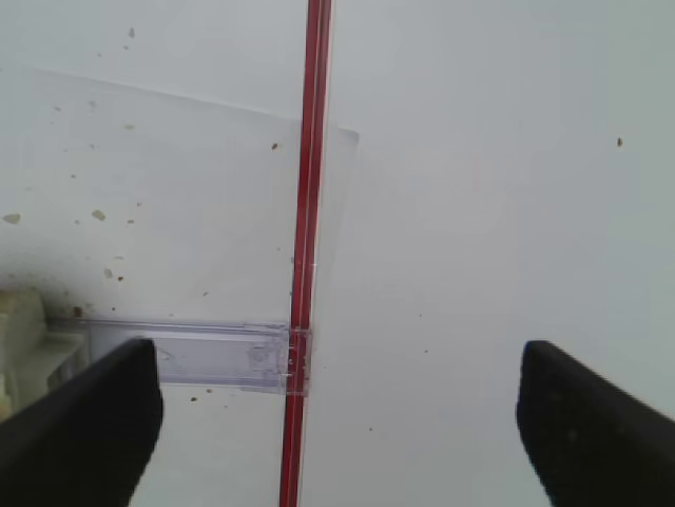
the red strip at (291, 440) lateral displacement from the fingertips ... 2.7 cm to the left
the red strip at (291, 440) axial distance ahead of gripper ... 13.3 cm
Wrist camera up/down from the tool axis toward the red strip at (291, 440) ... down
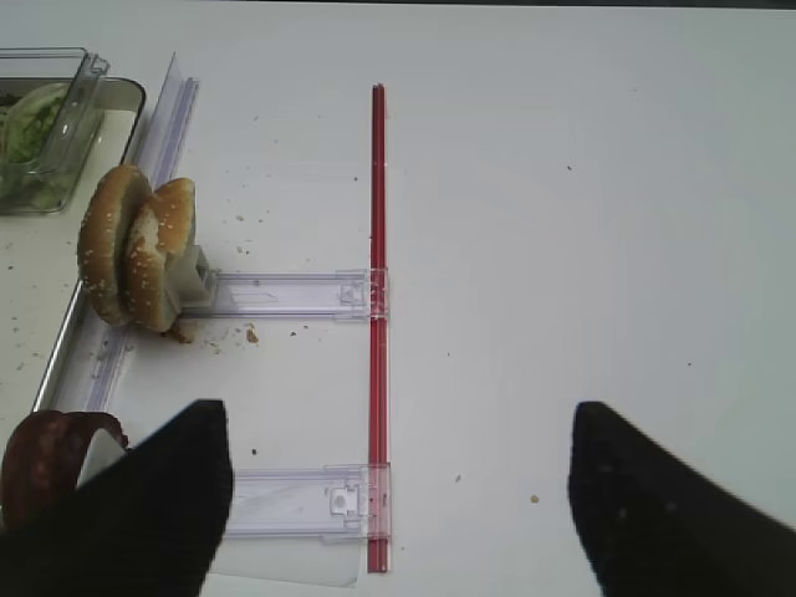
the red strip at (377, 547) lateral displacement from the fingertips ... 1.1 cm to the left
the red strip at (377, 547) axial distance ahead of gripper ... 14.4 cm
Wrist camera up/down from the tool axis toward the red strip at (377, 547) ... down
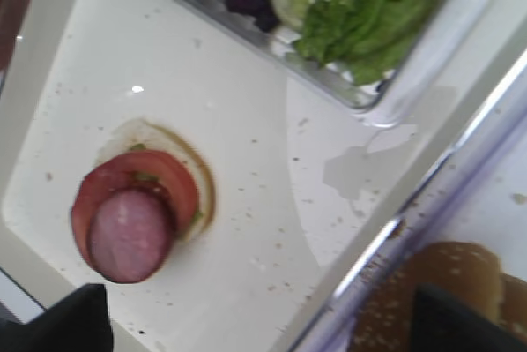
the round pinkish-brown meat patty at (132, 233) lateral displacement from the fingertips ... 7.1 cm to the left
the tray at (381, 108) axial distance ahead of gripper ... 12.3 cm
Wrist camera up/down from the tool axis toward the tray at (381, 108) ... up
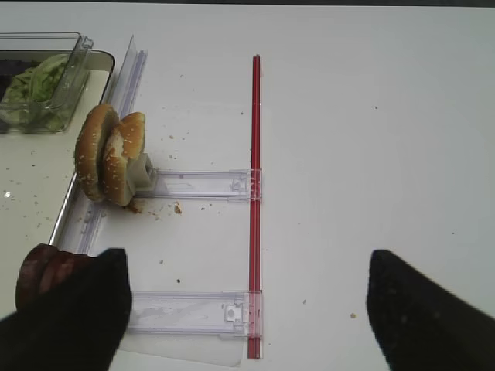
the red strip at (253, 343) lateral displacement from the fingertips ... 0.4 cm to the right
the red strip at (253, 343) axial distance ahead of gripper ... 14.2 cm
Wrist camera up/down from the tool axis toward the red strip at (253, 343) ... down
